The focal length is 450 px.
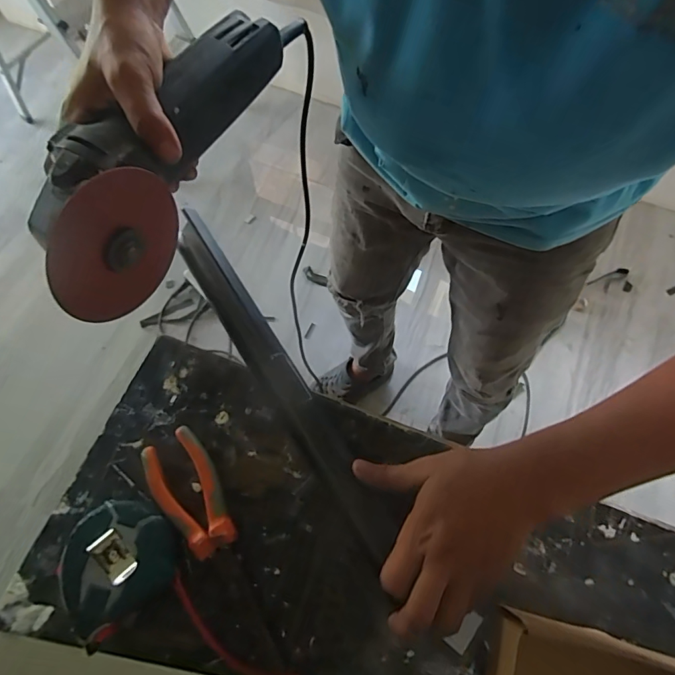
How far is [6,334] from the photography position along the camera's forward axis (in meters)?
1.314

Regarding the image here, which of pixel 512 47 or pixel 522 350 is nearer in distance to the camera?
pixel 512 47

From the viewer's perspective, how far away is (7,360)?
128.3 centimetres

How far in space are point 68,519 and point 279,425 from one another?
19.6 centimetres

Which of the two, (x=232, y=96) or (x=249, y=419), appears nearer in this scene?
(x=232, y=96)

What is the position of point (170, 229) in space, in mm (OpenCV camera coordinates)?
(-120, -78, 325)

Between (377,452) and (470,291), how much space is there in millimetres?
292

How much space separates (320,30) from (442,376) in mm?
1042

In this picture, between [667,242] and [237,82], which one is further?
[667,242]

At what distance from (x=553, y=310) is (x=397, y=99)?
0.383 metres

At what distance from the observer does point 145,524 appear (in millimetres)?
351

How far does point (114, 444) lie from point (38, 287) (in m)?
1.204

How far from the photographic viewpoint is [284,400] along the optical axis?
1.378ft

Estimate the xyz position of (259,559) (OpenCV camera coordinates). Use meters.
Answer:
(-0.065, 0.185, 0.374)

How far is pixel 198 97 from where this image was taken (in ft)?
1.113

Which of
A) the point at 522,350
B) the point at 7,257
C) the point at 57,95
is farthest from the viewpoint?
the point at 57,95

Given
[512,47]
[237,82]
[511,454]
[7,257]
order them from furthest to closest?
[7,257]
[237,82]
[511,454]
[512,47]

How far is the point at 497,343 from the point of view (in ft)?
2.099

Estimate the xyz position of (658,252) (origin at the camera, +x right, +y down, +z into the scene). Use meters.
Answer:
(1.017, -0.268, 1.441)

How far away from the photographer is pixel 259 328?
0.427 meters

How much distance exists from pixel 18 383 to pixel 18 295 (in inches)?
11.65

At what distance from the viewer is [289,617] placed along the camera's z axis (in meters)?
0.358

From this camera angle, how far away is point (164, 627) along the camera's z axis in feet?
1.164
